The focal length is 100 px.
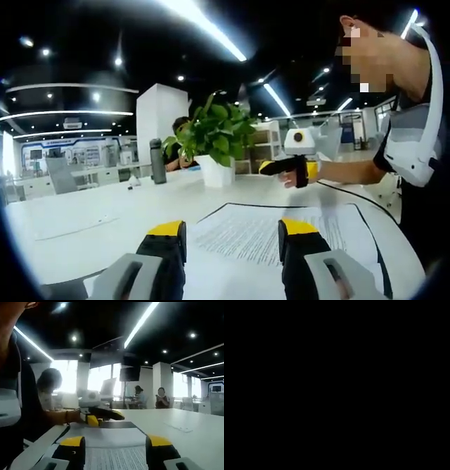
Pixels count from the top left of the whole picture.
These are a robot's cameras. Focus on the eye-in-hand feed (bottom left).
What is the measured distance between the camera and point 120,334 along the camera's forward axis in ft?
9.51

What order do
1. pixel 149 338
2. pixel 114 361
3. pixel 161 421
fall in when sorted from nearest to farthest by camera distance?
pixel 161 421 < pixel 114 361 < pixel 149 338

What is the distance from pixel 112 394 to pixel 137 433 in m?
0.78

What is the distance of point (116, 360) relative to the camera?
3.515 ft

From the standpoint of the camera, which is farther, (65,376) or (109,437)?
(65,376)

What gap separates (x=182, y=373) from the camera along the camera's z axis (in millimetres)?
4898

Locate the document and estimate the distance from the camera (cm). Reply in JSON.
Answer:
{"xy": [114, 462], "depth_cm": 16.8}

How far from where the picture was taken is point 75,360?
471.2cm

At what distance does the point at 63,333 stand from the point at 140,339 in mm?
2664

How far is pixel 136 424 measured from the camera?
488mm

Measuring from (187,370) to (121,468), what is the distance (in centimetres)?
622.1

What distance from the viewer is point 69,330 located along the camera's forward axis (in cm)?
263.1

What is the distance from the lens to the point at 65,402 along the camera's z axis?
4398 millimetres

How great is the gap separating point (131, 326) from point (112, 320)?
588 mm

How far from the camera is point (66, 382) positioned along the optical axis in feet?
14.83

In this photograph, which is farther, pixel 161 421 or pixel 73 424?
pixel 161 421

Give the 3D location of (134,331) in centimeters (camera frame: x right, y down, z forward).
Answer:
(56.3, -141.3, 221.7)

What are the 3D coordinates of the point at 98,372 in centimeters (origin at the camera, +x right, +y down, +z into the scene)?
(-67.5, -68.8, 484.8)
